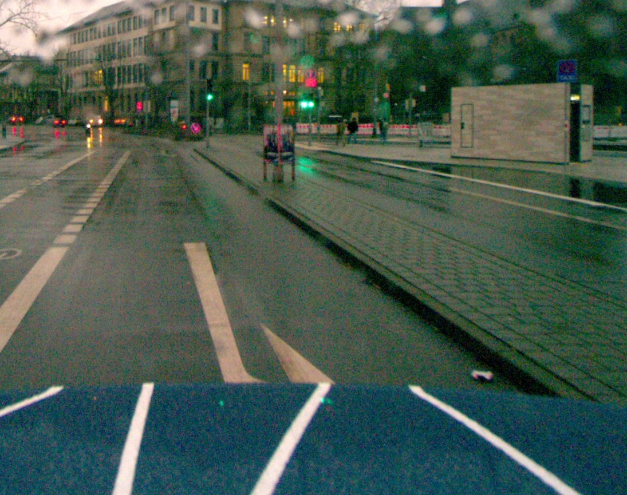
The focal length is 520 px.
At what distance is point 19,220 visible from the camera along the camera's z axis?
7964 mm

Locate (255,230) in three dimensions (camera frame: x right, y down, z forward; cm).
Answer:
(-89, -21, 787)

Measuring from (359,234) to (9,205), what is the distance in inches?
269

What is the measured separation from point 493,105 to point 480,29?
5729 centimetres

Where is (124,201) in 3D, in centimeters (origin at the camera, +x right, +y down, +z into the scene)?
(-379, -79, 1013)

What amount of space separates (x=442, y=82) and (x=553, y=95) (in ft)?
189

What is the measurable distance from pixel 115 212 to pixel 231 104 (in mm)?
65993

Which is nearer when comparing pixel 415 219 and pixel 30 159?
pixel 415 219

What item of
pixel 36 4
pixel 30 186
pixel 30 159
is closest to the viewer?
pixel 30 186

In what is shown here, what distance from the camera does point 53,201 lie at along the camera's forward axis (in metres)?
9.98

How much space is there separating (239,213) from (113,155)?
49.3 ft

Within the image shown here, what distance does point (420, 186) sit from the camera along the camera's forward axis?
46.7ft

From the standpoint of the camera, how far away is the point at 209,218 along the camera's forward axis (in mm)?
8720

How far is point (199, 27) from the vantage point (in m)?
71.7

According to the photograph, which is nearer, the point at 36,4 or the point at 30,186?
the point at 30,186

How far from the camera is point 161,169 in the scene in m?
16.4

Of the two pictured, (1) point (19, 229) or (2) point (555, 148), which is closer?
(1) point (19, 229)

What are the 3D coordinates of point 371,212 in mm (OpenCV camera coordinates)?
(890, -644, 10023)

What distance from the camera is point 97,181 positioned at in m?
13.1

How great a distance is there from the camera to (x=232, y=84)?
231 feet

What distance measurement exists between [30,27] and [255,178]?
27.5m

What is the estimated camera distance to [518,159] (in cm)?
2157

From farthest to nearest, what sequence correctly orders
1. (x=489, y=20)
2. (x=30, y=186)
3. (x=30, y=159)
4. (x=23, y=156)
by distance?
(x=489, y=20) → (x=23, y=156) → (x=30, y=159) → (x=30, y=186)
